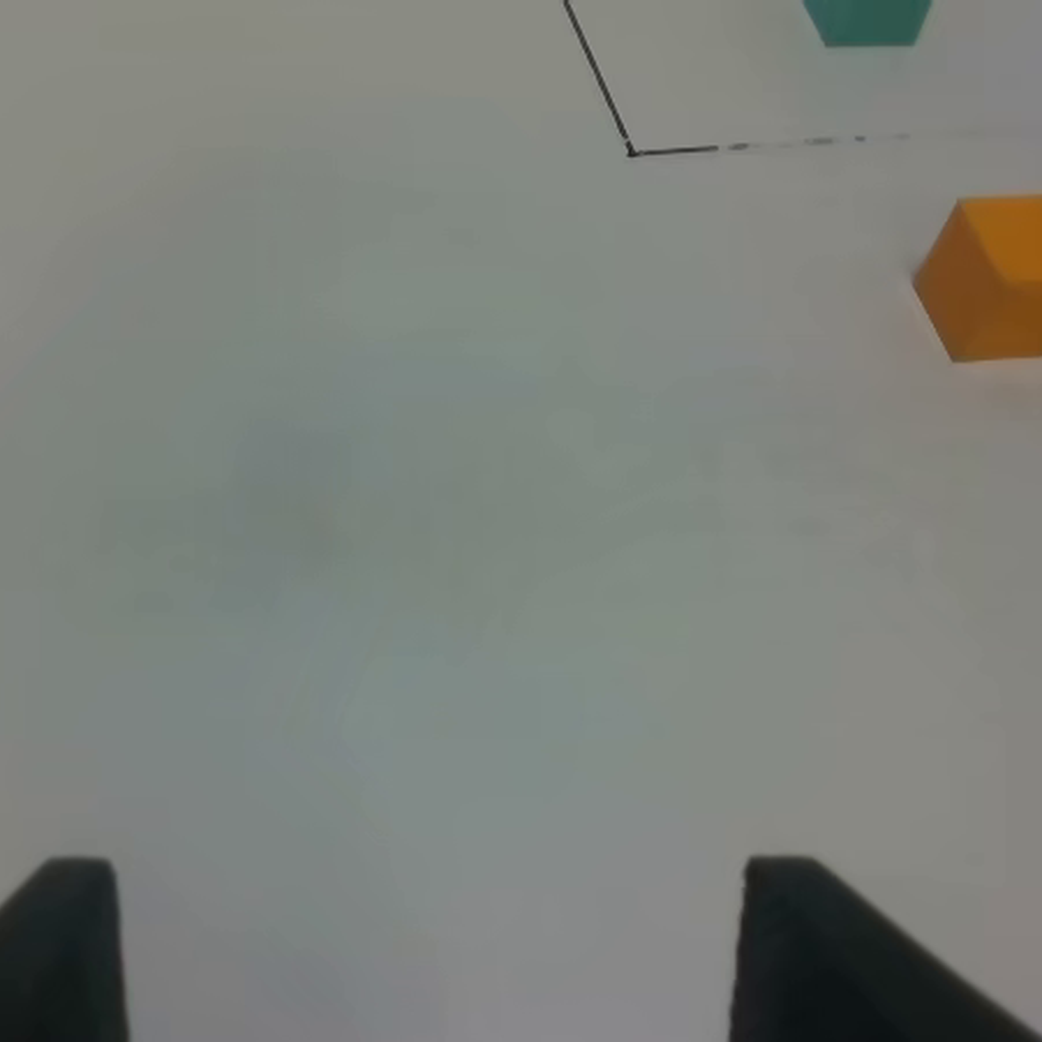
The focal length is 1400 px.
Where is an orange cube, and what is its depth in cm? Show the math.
Pixel: (1010, 276)
Endpoints: (1008, 196), (1017, 355)
Span in pixels = √((1017 − 1008)² + (355 − 196)²) = 159 px
Physical span ≈ 5.3 cm
Depth = focal length × physical span ÷ span in pixels = 1400 × 5.3 ÷ 159 = 46.7 cm
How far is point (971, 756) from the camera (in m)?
0.39
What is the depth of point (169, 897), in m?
0.36
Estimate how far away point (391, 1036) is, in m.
0.34
